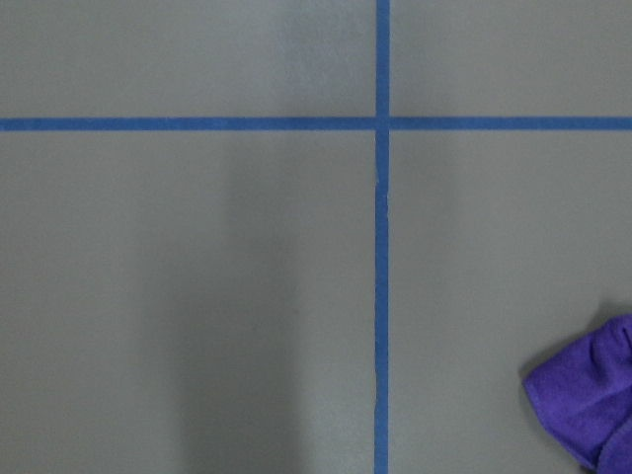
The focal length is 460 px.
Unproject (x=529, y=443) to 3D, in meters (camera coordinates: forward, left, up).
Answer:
(0.326, -0.152, -0.149)

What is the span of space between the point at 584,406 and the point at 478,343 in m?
0.08

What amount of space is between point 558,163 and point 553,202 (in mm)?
29

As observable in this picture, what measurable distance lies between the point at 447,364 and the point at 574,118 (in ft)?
0.66

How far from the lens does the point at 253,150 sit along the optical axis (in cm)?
33.7

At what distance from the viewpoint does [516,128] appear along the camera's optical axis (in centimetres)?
33.2

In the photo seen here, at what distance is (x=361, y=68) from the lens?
1.104 ft

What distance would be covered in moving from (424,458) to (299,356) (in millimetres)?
114

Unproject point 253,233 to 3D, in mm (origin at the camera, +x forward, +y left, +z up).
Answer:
(335, 47, 1)

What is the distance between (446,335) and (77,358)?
27.0 centimetres

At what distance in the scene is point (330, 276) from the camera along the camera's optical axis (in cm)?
33.2

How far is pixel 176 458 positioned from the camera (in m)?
0.33

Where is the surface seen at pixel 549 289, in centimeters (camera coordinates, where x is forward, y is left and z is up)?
(32.8, -16.7, -3.9)

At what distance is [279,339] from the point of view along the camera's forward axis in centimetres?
33.2

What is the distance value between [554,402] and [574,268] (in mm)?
95

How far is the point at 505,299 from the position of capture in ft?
1.08

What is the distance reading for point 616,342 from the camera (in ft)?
1.00

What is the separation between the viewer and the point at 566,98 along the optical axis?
332 millimetres
